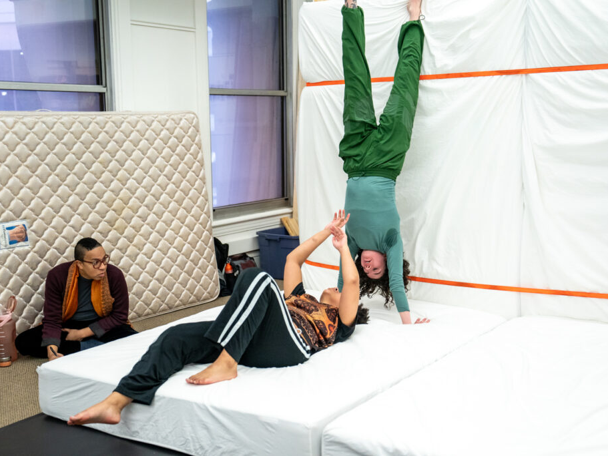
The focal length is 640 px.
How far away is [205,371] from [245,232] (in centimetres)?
295

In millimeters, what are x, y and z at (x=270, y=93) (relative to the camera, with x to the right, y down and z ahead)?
(-282, -1140, 5383)

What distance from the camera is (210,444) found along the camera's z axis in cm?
209

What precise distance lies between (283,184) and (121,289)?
266 cm

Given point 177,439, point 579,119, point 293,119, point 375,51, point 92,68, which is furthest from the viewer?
point 293,119

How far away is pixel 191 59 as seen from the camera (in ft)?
14.8

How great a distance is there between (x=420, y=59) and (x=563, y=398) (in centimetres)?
179

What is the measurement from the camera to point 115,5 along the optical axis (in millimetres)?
3966

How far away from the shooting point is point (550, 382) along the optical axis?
2181mm

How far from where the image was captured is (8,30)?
3.61 m

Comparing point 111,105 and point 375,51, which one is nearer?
point 375,51

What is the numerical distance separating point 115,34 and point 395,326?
8.45 feet

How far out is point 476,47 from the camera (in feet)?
9.96

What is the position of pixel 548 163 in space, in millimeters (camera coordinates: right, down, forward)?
(1136, -301, 2941)

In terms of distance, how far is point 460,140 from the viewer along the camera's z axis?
10.3ft

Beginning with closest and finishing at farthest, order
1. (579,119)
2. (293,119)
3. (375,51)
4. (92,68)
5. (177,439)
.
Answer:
1. (177,439)
2. (579,119)
3. (375,51)
4. (92,68)
5. (293,119)

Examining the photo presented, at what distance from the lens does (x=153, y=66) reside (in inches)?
167

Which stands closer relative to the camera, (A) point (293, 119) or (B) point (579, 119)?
(B) point (579, 119)

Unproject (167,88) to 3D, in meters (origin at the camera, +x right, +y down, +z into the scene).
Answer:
(-0.93, -0.95, 4.36)

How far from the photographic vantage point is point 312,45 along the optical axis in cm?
361

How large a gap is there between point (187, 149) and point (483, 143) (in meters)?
1.96

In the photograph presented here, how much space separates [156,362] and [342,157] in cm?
158
